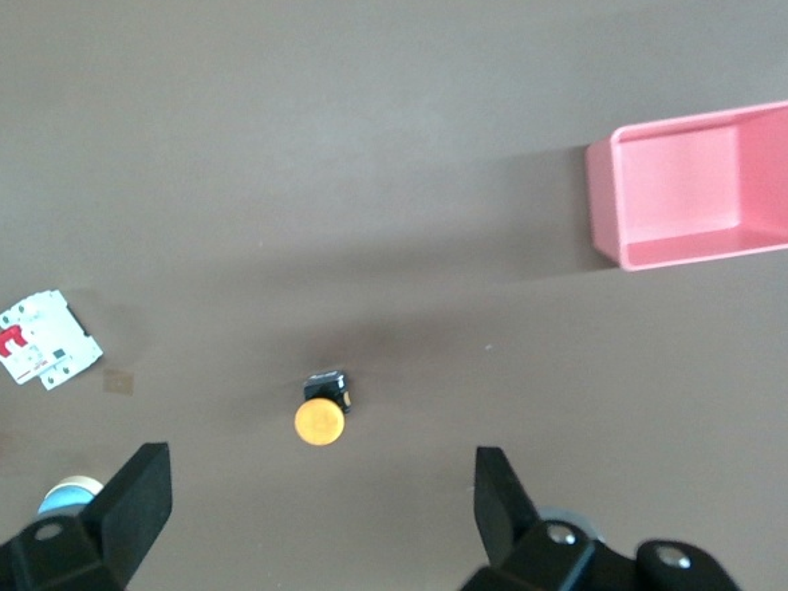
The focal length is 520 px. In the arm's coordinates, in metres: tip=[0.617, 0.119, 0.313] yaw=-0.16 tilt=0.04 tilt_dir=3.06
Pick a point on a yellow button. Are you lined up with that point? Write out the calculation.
Yellow button: pixel (319, 422)
Going straight down, the gripper lands at: (361, 295)
Gap right in the image ≈ -0.032 m
Gap up in the image ≈ -0.089 m
Image right, in the arm's axes = (cos(yaw), sin(yaw)) = (cos(-0.16), sin(-0.16)) = (0.987, -0.159)
Image up, in the arm's axes = (-sin(yaw), cos(yaw)) = (0.159, 0.987)
Move = gap right × image right + gap up × image up = -0.032 × (0.987, -0.159) + (-0.089) × (0.159, 0.987) = (-0.046, -0.083) m
New position = tip + move = (0.617, 0.119) + (-0.046, -0.083) = (0.571, 0.036) m
Length of the move = √((-0.046)² + (-0.083)²) = 0.095 m
Lined up (within 0.02 m)? 0.095 ≥ 0.02, so no
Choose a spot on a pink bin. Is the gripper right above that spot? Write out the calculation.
Pink bin: pixel (685, 189)
Going straight down, the gripper lands at: (361, 295)
Gap right in the image ≈ 0.287 m
Gap up in the image ≈ 0.093 m
Image right, in the arm's axes = (cos(yaw), sin(yaw)) = (cos(-0.16), sin(-0.16)) = (0.987, -0.159)
Image up, in the arm's axes = (-sin(yaw), cos(yaw)) = (0.159, 0.987)
Move = gap right × image right + gap up × image up = 0.287 × (0.987, -0.159) + 0.093 × (0.159, 0.987) = (0.298, 0.046) m
New position = tip + move = (0.617, 0.119) + (0.298, 0.046) = (0.915, 0.165) m
Length of the move = √(0.298² + 0.046²) = 0.302 m
Lined up (within 0.02 m)? 0.302 ≥ 0.02, so no
